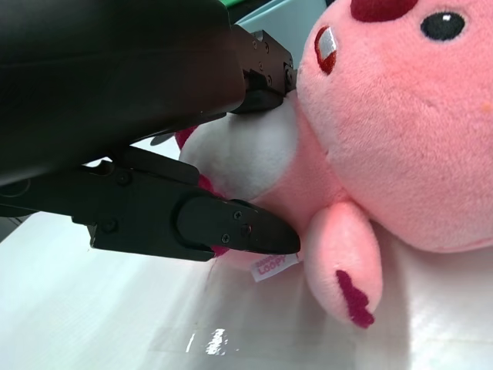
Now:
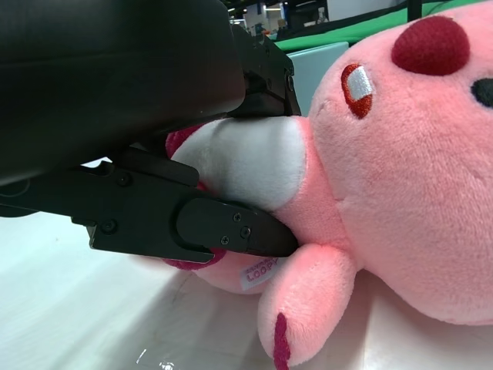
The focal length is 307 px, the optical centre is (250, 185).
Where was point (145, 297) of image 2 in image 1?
[181, 291]
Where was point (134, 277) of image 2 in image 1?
[167, 274]
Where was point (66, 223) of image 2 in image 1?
hidden
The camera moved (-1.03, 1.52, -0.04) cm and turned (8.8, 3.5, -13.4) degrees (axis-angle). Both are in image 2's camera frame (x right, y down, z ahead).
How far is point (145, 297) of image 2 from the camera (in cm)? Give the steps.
Match in image 1: (181, 291)
Lens distortion: small
Corrected for the turn = (181, 291) rotated by (-8.8, -3.5, 13.4) degrees = (125, 326)
Parallax in y = 326 - 297 = 29 px
Pixels from centre = 326 - 185 = 141 px
Depth = (focal length * move down - pixels from centre * move ahead) / parallax = (307 * 1.52 - 141 * (-0.04)) / 29 = (466.64 - (-5.64)) / 29 = 472.28 / 29 = 16.3 cm
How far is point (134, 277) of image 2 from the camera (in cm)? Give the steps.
Match in image 1: (167, 274)
Lens distortion: small
Corrected for the turn = (167, 274) rotated by (-8.8, -3.5, 13.4) degrees = (116, 304)
Parallax in y = 304 - 277 = 27 px
Pixels from centre = 304 - 185 = 119 px
Depth = (focal length * move down - pixels from centre * move ahead) / parallax = (307 * 1.52 - 119 * (-0.04)) / 27 = (466.64 - (-4.76)) / 27 = 471.4 / 27 = 17.5 cm
